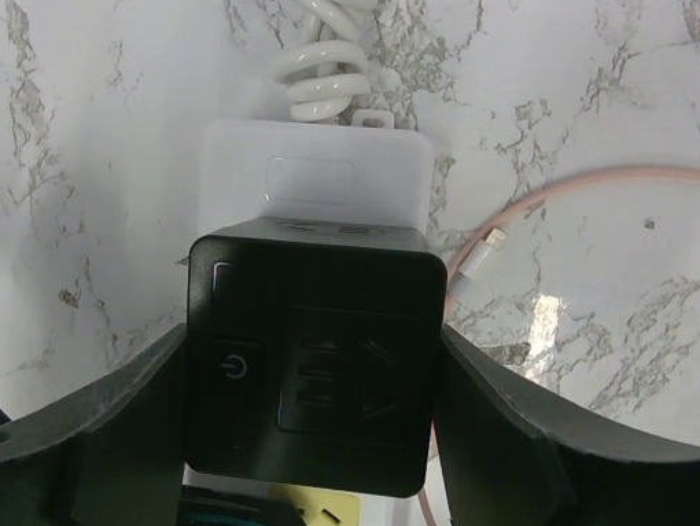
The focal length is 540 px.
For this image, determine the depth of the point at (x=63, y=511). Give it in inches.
2.6 inches.
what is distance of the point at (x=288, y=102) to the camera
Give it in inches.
8.1 inches.
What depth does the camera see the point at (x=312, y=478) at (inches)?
4.9 inches.
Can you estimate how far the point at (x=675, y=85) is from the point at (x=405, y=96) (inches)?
3.6 inches.
